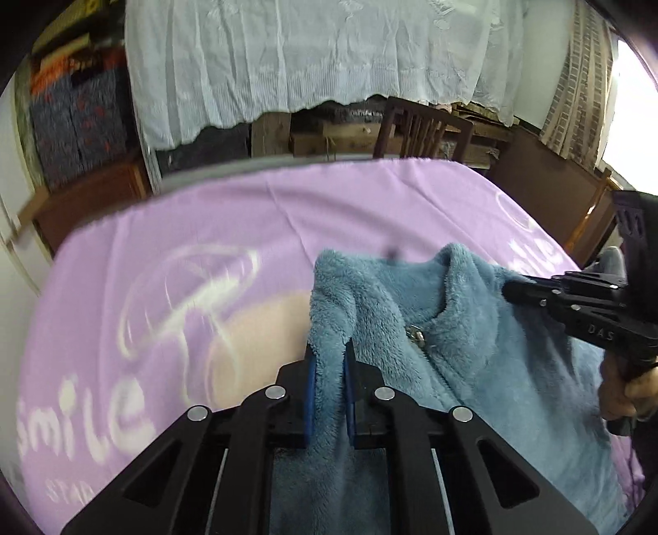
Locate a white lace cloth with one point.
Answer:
(313, 53)

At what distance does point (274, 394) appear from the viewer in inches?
2.97

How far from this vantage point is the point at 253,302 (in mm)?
204

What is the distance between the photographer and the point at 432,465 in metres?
0.045

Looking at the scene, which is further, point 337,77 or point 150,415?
point 337,77

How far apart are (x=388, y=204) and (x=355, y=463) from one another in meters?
0.308

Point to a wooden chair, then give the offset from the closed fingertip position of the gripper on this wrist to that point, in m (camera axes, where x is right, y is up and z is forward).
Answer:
[419, 128], offset (0.313, 0.567, 0.610)

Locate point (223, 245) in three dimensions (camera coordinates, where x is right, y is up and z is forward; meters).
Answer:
(-0.114, 0.035, 0.249)

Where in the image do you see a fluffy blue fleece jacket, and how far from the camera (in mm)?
(465, 346), 129 mm

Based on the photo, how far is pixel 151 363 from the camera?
0.503 ft

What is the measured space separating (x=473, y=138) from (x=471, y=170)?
0.871m

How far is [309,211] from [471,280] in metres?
0.207

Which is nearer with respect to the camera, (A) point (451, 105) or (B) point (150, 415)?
(B) point (150, 415)

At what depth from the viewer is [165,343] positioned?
167mm

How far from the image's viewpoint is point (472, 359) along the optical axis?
0.420 feet

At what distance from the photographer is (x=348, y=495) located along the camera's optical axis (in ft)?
0.227

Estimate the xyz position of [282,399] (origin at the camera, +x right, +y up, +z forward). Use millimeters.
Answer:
(-16, -39, 73)

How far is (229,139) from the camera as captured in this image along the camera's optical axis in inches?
31.98

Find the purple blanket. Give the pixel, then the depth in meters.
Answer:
[230,214], 0.285 meters

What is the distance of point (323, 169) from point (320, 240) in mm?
175
